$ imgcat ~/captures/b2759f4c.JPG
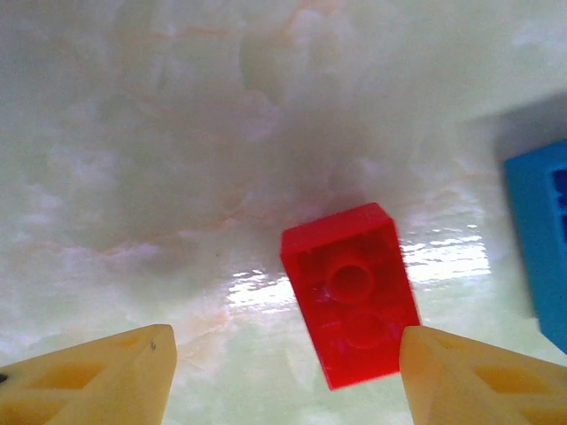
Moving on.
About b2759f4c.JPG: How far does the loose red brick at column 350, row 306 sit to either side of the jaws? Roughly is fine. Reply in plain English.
Probably 18 mm to the right.

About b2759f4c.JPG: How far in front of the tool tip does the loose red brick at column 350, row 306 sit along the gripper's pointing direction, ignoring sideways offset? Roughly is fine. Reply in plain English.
Approx. 6 mm.

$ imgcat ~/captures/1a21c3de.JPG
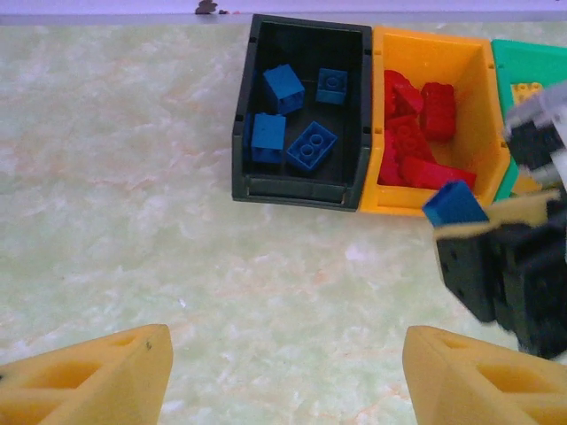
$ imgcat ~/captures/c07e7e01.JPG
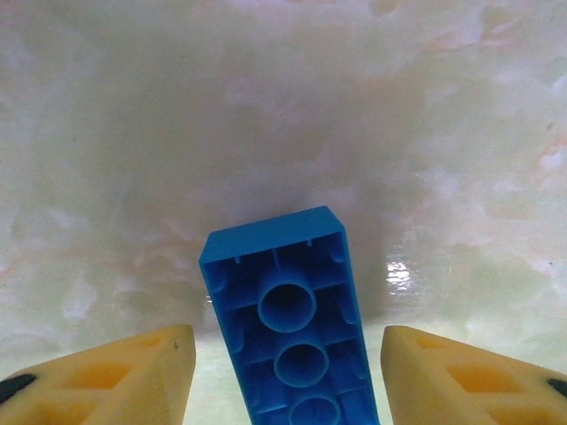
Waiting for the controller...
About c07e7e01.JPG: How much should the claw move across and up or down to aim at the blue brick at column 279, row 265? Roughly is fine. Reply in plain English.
That's 2 mm to the left and 23 mm up.

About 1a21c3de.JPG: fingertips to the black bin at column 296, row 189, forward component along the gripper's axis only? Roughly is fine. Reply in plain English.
Estimated 227 mm.

